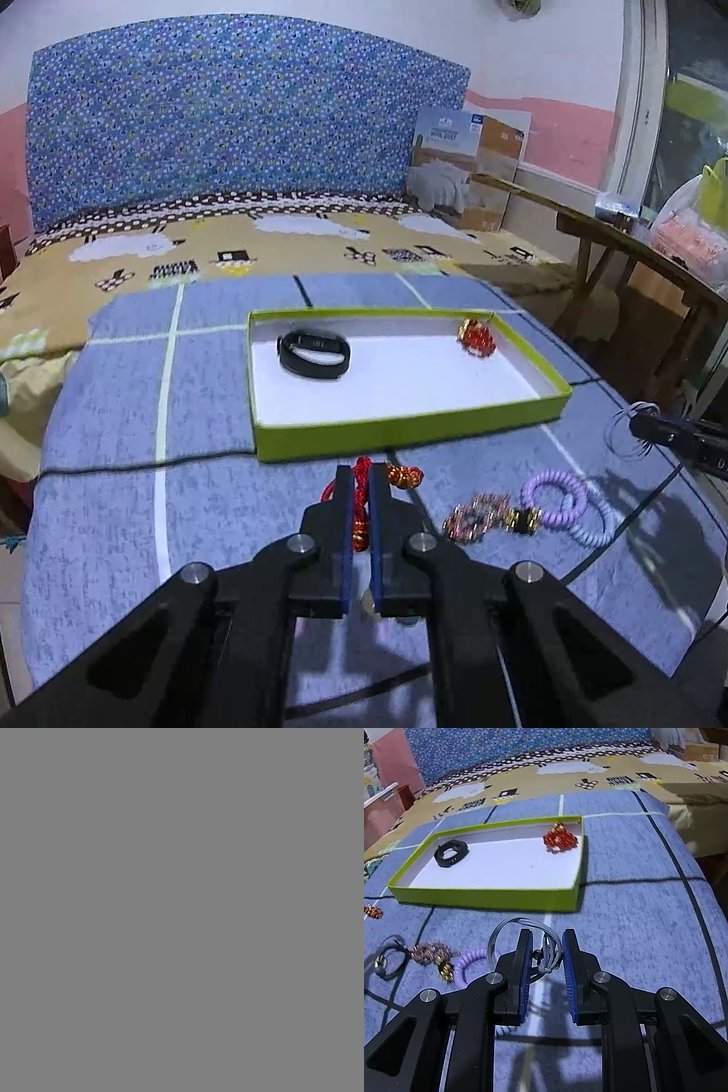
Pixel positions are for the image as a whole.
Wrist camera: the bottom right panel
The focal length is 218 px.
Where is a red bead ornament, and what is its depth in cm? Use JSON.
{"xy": [560, 839], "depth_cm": 29.3}
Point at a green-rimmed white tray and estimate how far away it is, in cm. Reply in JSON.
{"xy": [491, 897], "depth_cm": 22.3}
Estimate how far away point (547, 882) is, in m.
0.256
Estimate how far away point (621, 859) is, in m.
0.261
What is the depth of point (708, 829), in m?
0.506
